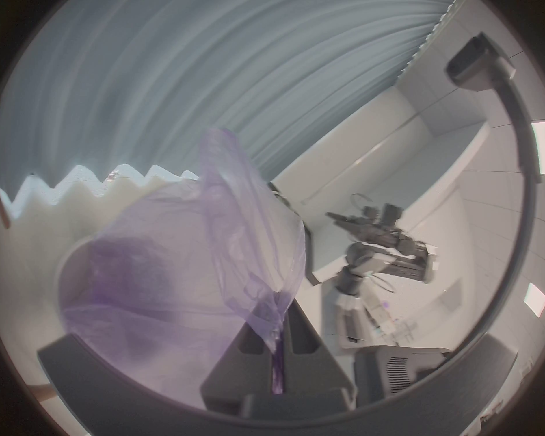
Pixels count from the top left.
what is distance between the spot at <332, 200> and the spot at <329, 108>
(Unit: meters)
1.26 meters
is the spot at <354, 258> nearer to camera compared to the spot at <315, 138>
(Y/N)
Y
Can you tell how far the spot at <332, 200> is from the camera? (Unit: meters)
2.10 meters
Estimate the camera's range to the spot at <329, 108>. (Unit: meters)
1.16 meters
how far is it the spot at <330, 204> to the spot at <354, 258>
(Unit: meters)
1.88 meters
